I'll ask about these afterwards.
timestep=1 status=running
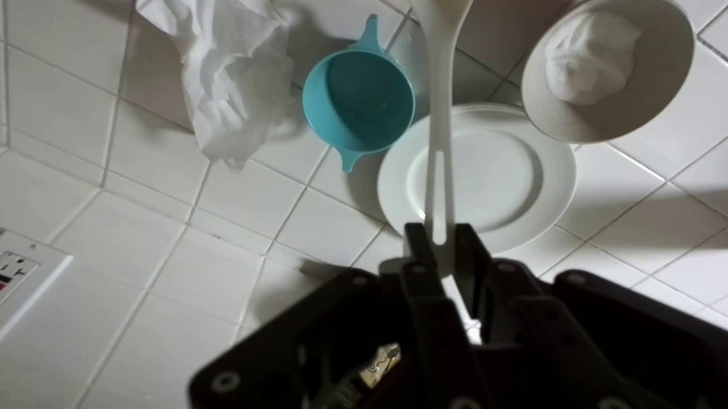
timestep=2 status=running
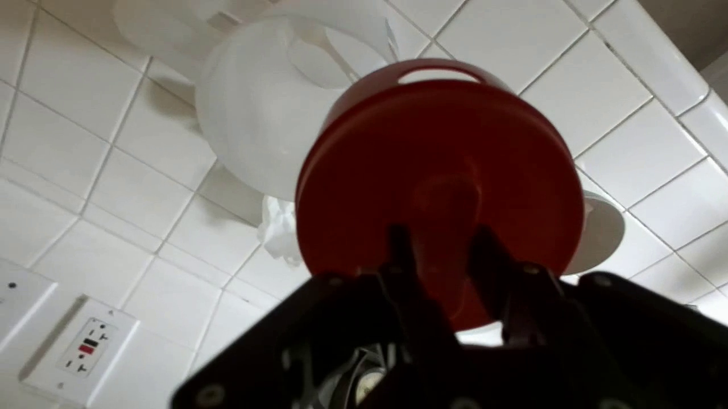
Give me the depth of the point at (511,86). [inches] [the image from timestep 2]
17.5 inches.

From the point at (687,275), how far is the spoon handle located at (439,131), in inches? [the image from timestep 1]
21.7 inches.

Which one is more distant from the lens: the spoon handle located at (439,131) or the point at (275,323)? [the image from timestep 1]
The spoon handle located at (439,131).

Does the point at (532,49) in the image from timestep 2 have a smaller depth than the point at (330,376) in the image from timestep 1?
No.

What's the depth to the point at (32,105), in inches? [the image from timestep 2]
19.3 inches.

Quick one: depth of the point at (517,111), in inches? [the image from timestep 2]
5.6 inches.

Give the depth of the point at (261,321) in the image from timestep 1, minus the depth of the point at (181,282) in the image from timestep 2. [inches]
-4.5 inches.

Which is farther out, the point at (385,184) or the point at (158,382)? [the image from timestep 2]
The point at (158,382).

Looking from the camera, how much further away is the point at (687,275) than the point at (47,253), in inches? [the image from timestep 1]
3.5 inches.

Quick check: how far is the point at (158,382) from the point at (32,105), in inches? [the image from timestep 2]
14.4 inches.

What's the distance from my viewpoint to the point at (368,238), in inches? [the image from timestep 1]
21.5 inches.

